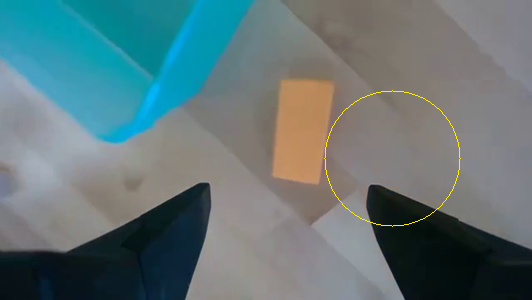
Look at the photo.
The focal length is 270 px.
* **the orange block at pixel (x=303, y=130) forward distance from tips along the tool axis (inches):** 2.3
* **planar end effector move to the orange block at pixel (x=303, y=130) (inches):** 0.5 to the right; 0.4 up
